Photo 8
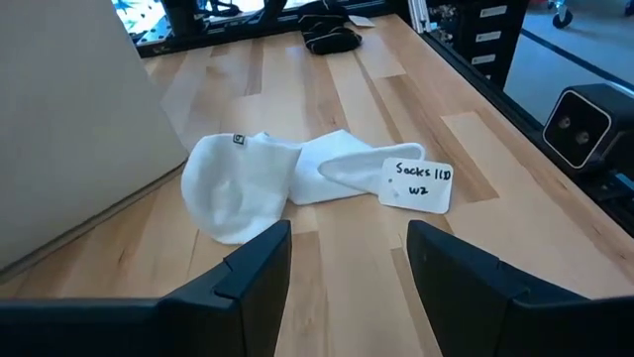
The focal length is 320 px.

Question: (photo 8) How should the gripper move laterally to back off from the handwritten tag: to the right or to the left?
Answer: left

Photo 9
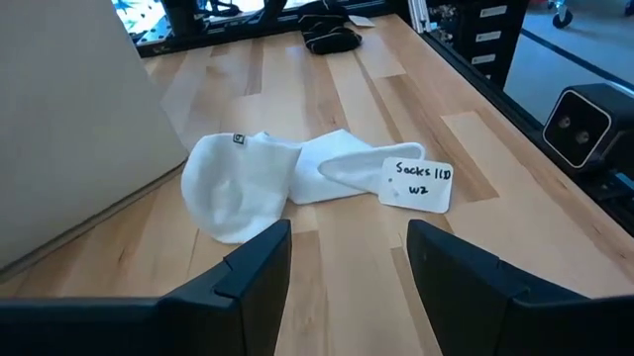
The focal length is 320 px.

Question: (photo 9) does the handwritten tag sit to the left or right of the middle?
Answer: right

